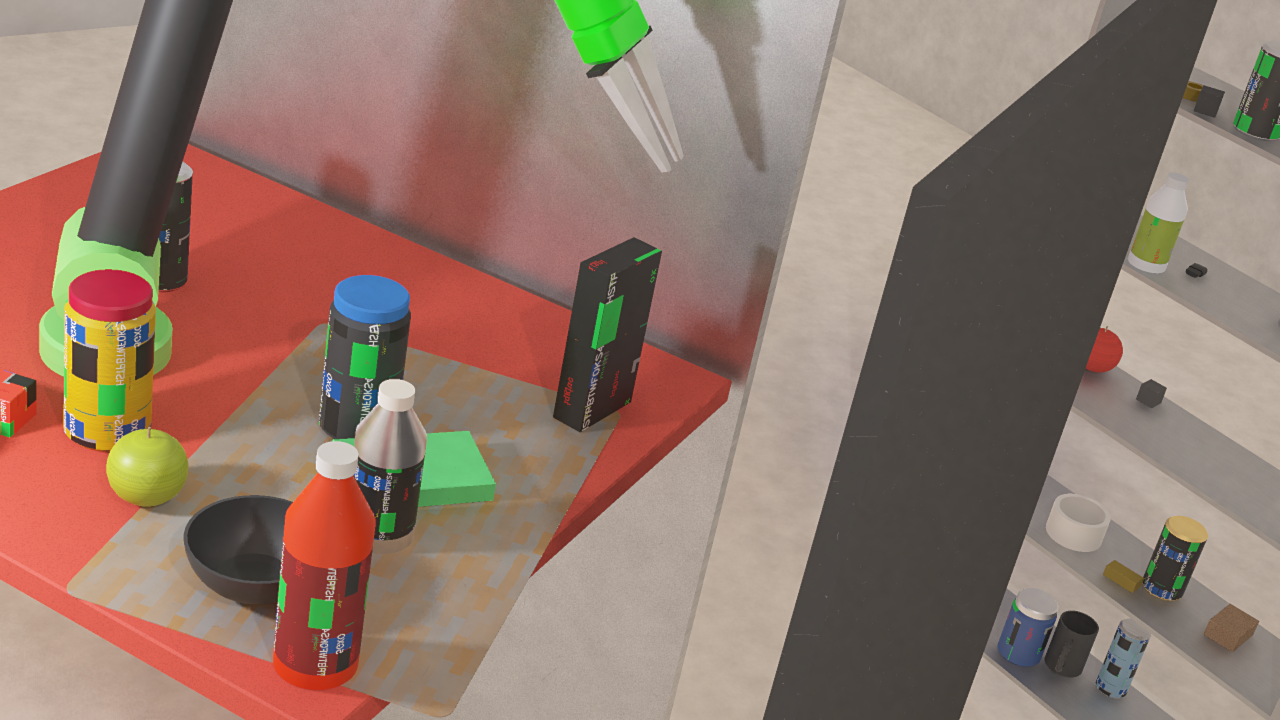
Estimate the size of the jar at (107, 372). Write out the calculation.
Real size ~ 16.4 cm
Edges: (104, 451), (111, 269)
Size in pixels = sqrt((111 - 104)**2 + (451 - 269)**2) = 182 px
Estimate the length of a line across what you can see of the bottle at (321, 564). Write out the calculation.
Real size ~ 6.6 cm
Edges: (281, 560), (369, 570)
Size in pixels = sqrt((369 - 281)**2 + (570 - 560)**2) = 89 px
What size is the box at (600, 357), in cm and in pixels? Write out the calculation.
Real size ~ 19.2 cm
Edges: (586, 428), (624, 241)
Size in pixels = sqrt((624 - 586)**2 + (428 - 241)**2) = 191 px
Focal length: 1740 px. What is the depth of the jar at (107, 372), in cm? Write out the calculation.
Depth = focal length * real size / size in pixels = 1740 * 16.4 / 182 = 156.8 cm
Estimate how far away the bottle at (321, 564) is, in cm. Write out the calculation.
Depth = focal length * real size / size in pixels = 1740 * 6.6 / 89 = 129.0 cm
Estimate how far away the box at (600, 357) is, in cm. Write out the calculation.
Depth = focal length * real size / size in pixels = 1740 * 19.2 / 191 = 174.9 cm
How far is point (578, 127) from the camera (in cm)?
186.6
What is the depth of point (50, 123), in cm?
401.9
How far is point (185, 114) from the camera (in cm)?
156.0
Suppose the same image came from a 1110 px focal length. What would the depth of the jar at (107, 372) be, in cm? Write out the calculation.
Depth = focal length * real size / size in pixels = 1110 * 16.4 / 182 = 100.0 cm
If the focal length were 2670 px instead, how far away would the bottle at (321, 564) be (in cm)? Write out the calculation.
Depth = focal length * real size / size in pixels = 2670 * 6.6 / 89 = 198.0 cm
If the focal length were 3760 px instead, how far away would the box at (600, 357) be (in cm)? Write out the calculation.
Depth = focal length * real size / size in pixels = 3760 * 19.2 / 191 = 378.0 cm
